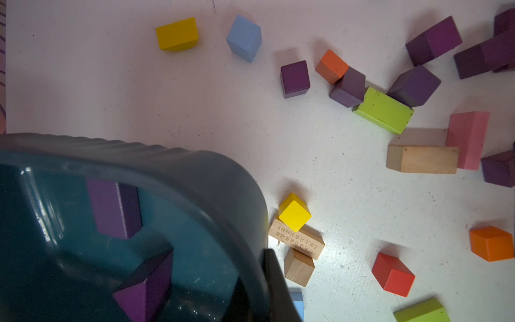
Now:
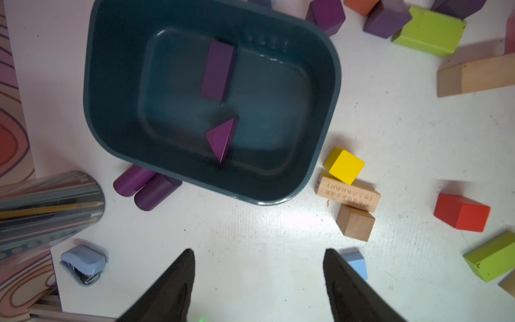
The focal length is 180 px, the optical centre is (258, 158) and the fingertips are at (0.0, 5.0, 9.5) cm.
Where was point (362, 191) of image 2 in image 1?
[308, 238]
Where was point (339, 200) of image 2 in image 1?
[287, 243]
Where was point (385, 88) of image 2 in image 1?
[342, 150]
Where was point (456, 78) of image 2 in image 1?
[398, 157]
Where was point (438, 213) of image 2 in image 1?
[374, 271]
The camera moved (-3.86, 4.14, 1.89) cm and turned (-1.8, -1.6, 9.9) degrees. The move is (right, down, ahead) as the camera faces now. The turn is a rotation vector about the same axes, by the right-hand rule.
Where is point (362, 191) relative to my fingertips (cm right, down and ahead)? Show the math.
Same point in image 1: (308, 238)
Lens distortion: small
Without the rotation = (308, 238) rotated by (1.8, 1.6, -9.9) degrees = (325, 222)
Shift in x = 325 - 362 = -37 px
Pixels from centre = 325 - 258 = 67 px
Depth = (focal length × move right - pixels from centre × move ahead) / shift = (180 × (-3.86) - 67 × 1.89) / (-37) = (-694.8 - 126.63) / (-37) = -821.43 / (-37) = 22.2 cm
Right of the camera ≈ 12.8 cm
Down from the camera ≈ 3.8 cm
From the fingertips = (right, down, depth) - fingertips = (12.8, 3.8, 22.2) - (0.0, 5.0, 9.5) = (12.8, -1.2, 12.7) cm
Would the fingertips close on that exact spot? no
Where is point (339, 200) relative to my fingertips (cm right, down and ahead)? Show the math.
Same point in image 1: (287, 243)
Lens distortion: small
Without the rotation = (287, 243) rotated by (1.8, 1.6, -9.9) degrees = (305, 230)
Shift in x = 305 - 339 = -34 px
Pixels from centre = 305 - 258 = 47 px
Depth = (focal length × move right - pixels from centre × move ahead) / shift = (180 × (-3.86) - 47 × 1.89) / (-34) = (-694.8 - 88.83) / (-34) = -783.63 / (-34) = 23.0 cm
Right of the camera ≈ 10.4 cm
Down from the camera ≈ 5.1 cm
From the fingertips = (right, down, depth) - fingertips = (10.4, 5.1, 23.0) - (0.0, 5.0, 9.5) = (10.4, 0.1, 13.5) cm
Would the fingertips close on that exact spot? no
